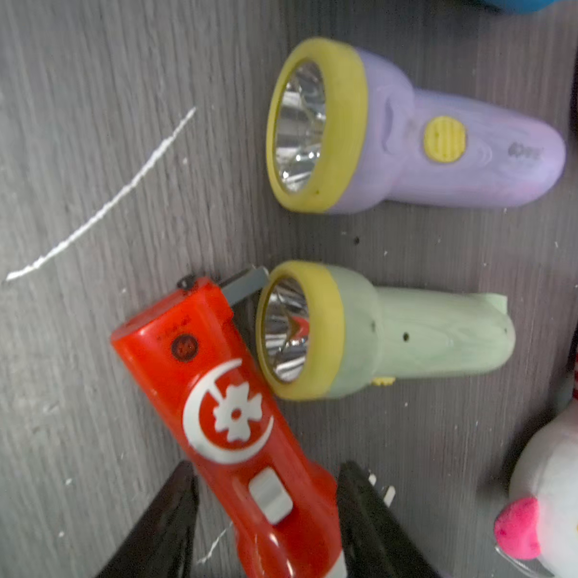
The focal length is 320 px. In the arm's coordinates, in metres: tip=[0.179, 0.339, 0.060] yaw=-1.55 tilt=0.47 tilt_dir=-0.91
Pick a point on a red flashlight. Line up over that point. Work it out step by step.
Red flashlight: pixel (229, 415)
Going straight down, the gripper lands at: (267, 457)
Gap right in the image ≈ -0.012 m
Gap up in the image ≈ 0.015 m
Image right, in the arm's axes = (cos(yaw), sin(yaw)) = (cos(-1.55), sin(-1.55)) = (0.021, -1.000)
Image up, in the arm's axes = (-sin(yaw), cos(yaw)) = (1.000, 0.021)
Move = gap right × image right + gap up × image up = -0.012 × (0.021, -1.000) + 0.015 × (1.000, 0.021) = (0.015, 0.012) m
Goal = tip + move = (0.179, 0.339) + (0.015, 0.012) = (0.194, 0.351) m
Length of the move = √(0.015² + 0.012²) = 0.019 m
Lined up to begin with (within 0.02 m)? 0.019 < 0.02, so yes
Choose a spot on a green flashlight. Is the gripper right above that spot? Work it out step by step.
Green flashlight: pixel (380, 329)
Going straight down, the gripper lands at: (267, 457)
Gap right in the image ≈ 0.035 m
Gap up in the image ≈ 0.037 m
Image right, in the arm's axes = (cos(yaw), sin(yaw)) = (cos(-1.55), sin(-1.55)) = (0.021, -1.000)
Image up, in the arm's axes = (-sin(yaw), cos(yaw)) = (1.000, 0.021)
Move = gap right × image right + gap up × image up = 0.035 × (0.021, -1.000) + 0.037 × (1.000, 0.021) = (0.038, -0.034) m
Goal = tip + move = (0.179, 0.339) + (0.038, -0.034) = (0.217, 0.305) m
Length of the move = √(0.038² + (-0.034)²) = 0.051 m
Lined up (within 0.02 m)? 0.051 ≥ 0.02, so no
